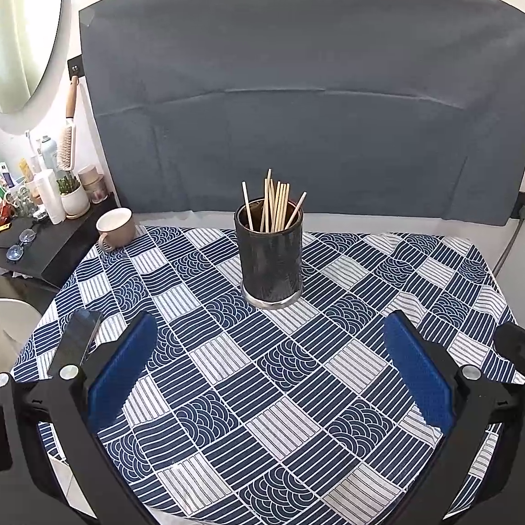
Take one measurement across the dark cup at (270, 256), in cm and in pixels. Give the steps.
Physical size ≈ 9.9 cm
Edges: (239, 256), (300, 257)
Apparent size = sqrt((300 - 239)^2 + (257 - 256)^2) = 61 px
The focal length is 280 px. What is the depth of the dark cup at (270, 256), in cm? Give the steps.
Distance = focal length * physical size / apparent size = 280 * 9.9 / 61 = 45.4 cm
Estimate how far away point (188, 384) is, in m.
0.366
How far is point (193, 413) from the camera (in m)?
0.327
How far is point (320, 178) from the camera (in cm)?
64.1
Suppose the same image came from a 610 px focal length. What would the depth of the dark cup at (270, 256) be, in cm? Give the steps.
Distance = focal length * physical size / apparent size = 610 * 9.9 / 61 = 99.0 cm
